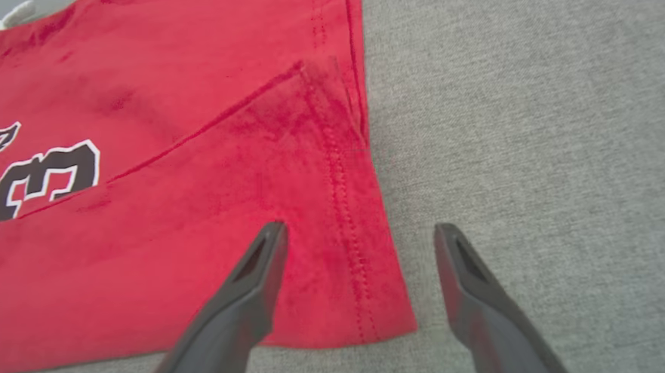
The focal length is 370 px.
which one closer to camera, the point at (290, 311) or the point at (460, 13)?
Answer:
point at (290, 311)
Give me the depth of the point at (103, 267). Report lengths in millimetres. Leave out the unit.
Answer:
165
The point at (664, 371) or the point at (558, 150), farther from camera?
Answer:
point at (558, 150)
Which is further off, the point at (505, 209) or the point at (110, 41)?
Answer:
point at (110, 41)
